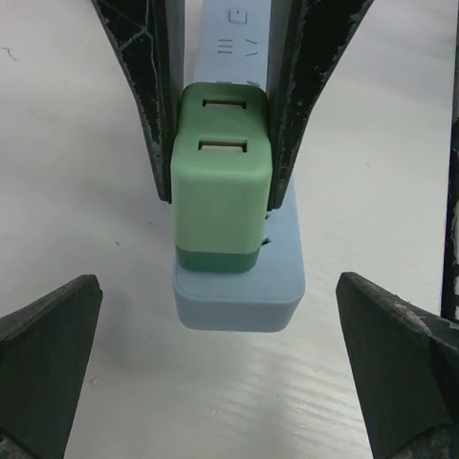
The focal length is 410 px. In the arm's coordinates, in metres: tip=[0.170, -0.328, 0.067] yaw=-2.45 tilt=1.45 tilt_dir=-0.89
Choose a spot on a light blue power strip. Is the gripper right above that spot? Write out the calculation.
Light blue power strip: at (247, 301)
Where the gripper would land: (219, 282)
Gap right in the image ~ 0.008 m
Gap up in the image ~ -0.013 m
Image right, in the arm's axes = (cos(yaw), sin(yaw)) = (cos(-2.45), sin(-2.45)) = (-0.770, -0.638)
Image up, in the arm's axes = (-sin(yaw), cos(yaw)) = (0.638, -0.770)
Move = gap right * image right + gap up * image up = 0.008 * (-0.770, -0.638) + (-0.013) * (0.638, -0.770) = (-0.014, 0.005) m
Goal = tip + move = (0.170, -0.328) + (-0.014, 0.005) = (0.156, -0.323) m
Length of the move = sqrt((-0.014)**2 + 0.005**2) = 0.015 m
Lined up (within 0.02 m)? 0.015 < 0.02, so yes
